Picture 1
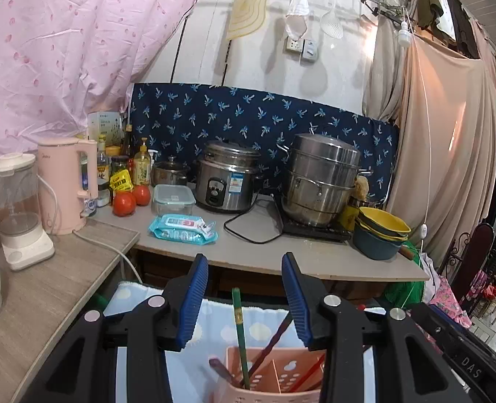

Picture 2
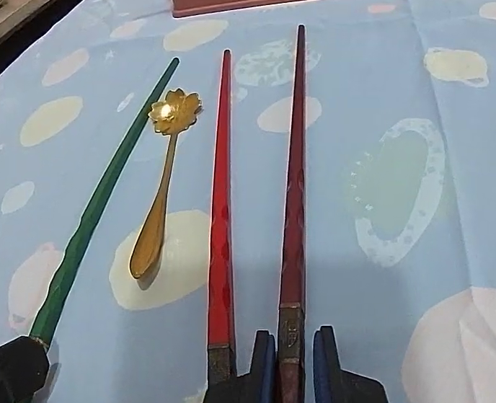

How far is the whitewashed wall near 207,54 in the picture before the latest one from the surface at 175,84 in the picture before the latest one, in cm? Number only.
26.0
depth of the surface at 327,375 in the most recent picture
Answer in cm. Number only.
9.4
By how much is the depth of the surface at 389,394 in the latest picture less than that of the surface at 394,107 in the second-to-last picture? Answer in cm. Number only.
86.2
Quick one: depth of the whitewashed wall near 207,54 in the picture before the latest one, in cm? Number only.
101.2
